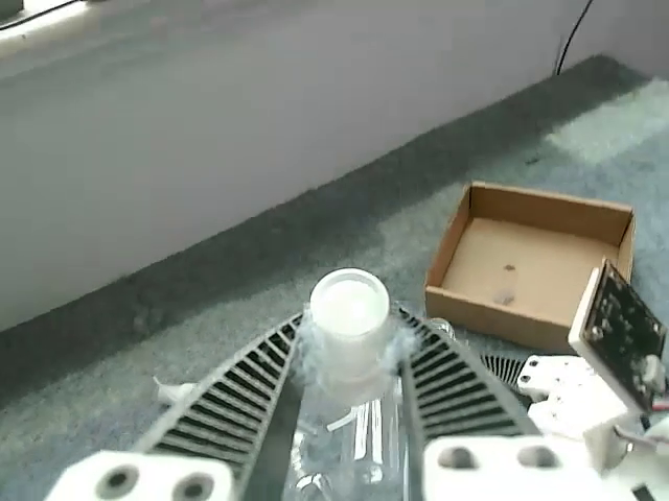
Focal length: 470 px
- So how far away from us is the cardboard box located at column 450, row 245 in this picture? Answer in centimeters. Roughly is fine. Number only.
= 47
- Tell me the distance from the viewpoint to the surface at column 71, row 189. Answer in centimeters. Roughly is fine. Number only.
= 45
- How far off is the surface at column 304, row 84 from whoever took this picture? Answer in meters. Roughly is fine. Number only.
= 0.51
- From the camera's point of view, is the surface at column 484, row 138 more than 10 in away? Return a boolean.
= True
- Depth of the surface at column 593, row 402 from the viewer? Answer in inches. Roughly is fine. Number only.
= 8
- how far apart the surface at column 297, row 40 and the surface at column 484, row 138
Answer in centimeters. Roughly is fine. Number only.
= 27
